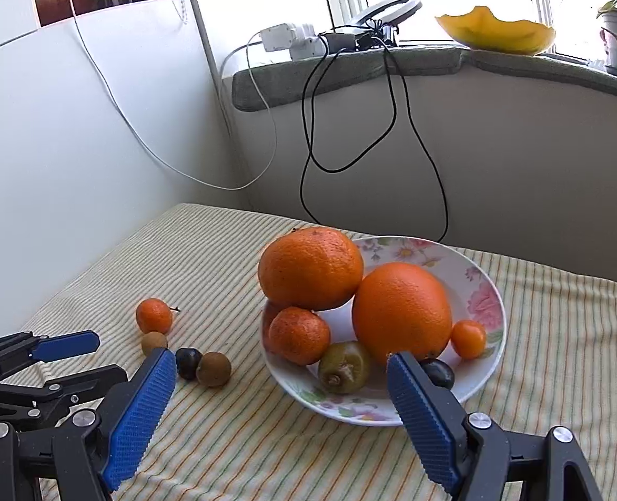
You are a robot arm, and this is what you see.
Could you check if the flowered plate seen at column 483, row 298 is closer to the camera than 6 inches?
no
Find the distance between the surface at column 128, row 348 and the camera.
approximately 10.5 inches
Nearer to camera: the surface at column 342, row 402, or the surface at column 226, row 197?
the surface at column 342, row 402
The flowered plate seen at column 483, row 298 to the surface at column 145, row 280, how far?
approximately 14.2 inches
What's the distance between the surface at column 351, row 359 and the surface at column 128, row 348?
approximately 8.6 inches
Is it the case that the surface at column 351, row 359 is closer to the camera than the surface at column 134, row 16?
yes
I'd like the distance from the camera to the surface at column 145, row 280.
approximately 14.2 inches
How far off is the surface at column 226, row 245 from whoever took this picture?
approximately 15.5 inches
